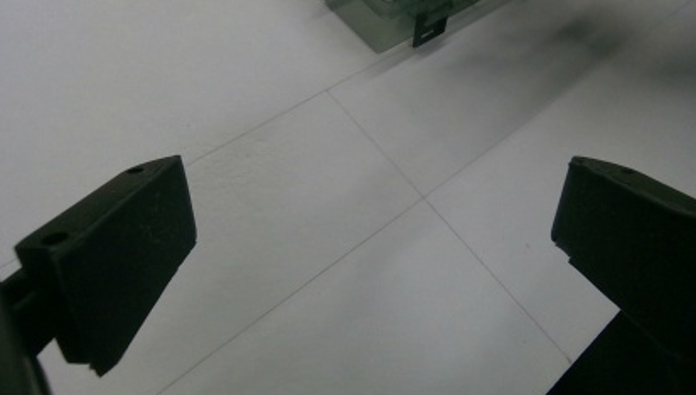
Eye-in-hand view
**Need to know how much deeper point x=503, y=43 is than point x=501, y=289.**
7.6 cm

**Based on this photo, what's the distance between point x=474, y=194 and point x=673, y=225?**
14.8 cm

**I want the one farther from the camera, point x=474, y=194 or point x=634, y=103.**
point x=634, y=103

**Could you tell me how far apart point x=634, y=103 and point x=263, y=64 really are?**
25.2 cm

